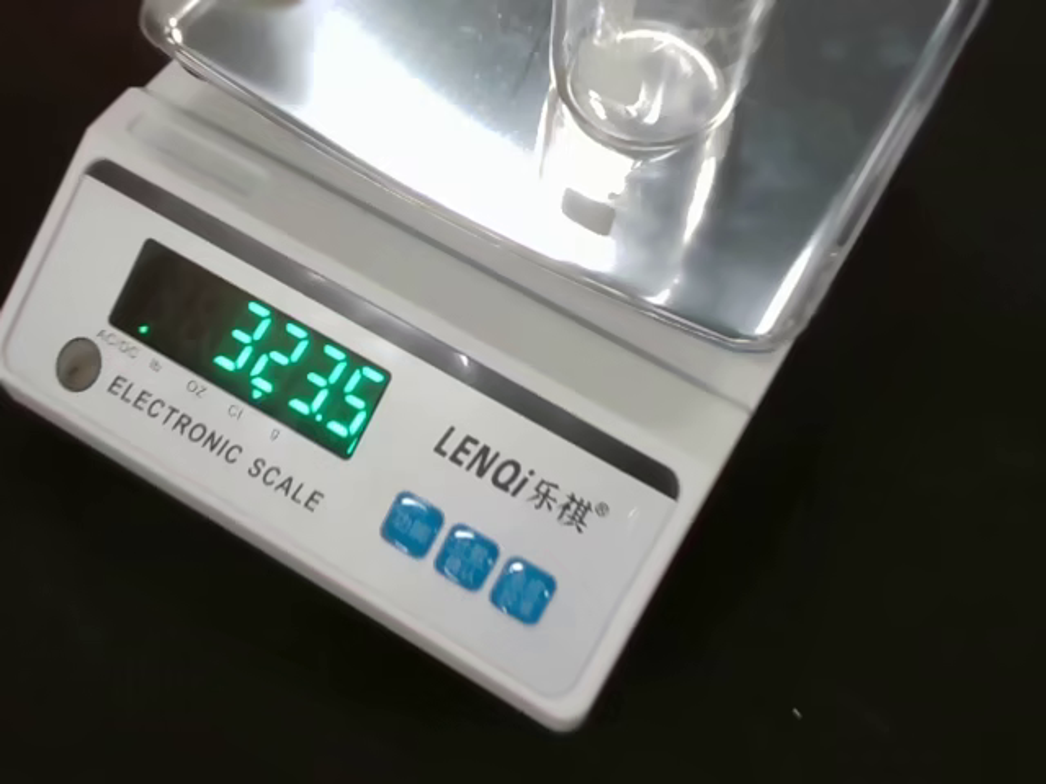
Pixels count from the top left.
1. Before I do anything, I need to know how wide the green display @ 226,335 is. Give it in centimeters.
2.4 cm
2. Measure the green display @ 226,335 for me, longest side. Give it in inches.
3.0 in
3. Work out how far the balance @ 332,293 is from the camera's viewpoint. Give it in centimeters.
25.4 cm
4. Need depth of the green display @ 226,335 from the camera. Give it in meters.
0.259 m
